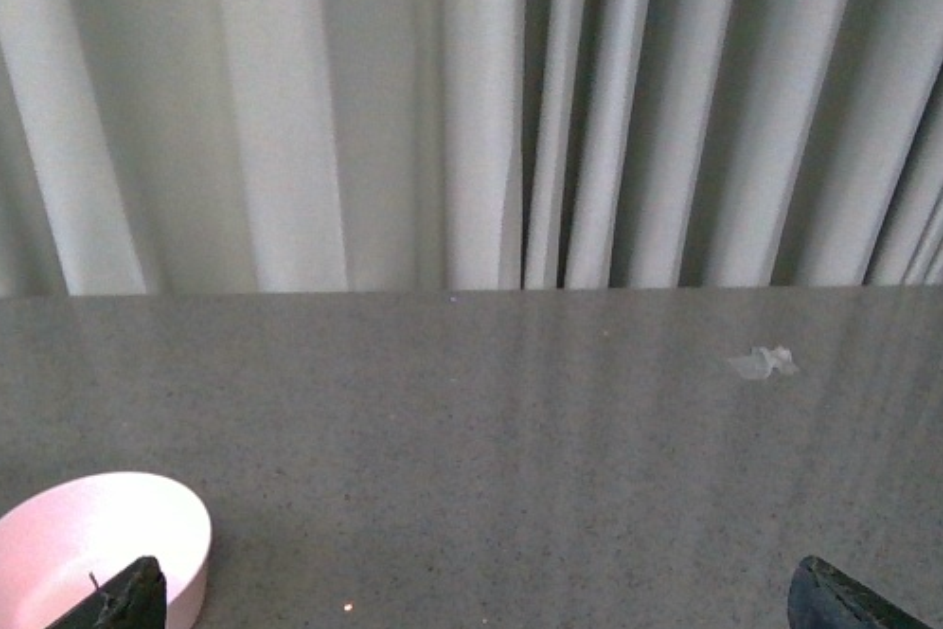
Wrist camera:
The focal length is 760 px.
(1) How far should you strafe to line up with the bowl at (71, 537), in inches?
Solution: 7.8 in to the left
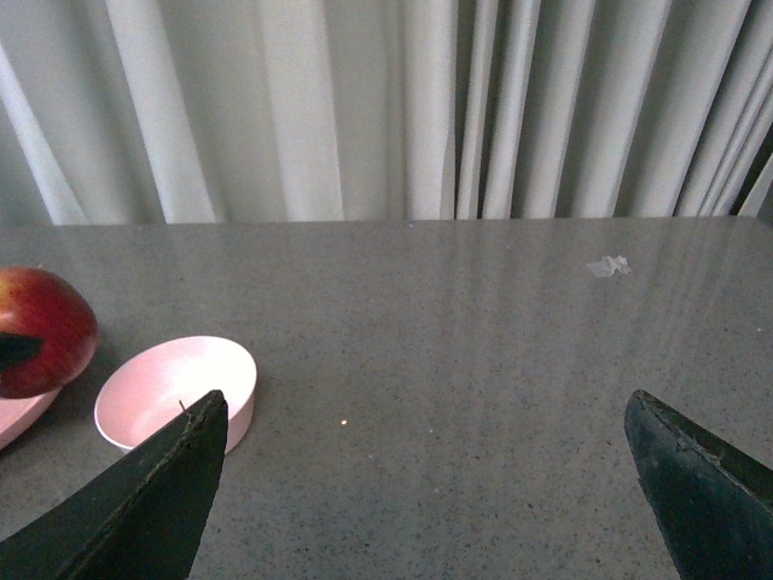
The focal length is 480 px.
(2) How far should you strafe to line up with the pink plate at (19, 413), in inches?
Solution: 11.6 in to the left
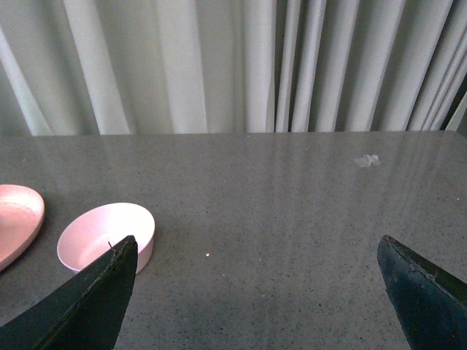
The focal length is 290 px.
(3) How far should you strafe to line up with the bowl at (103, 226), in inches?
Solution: 7.7 in to the left
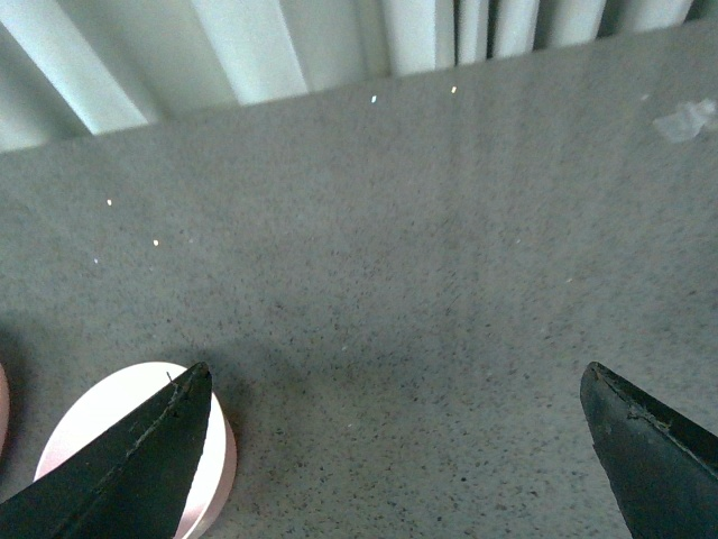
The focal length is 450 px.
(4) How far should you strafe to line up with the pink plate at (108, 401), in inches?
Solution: 6.8 in to the left
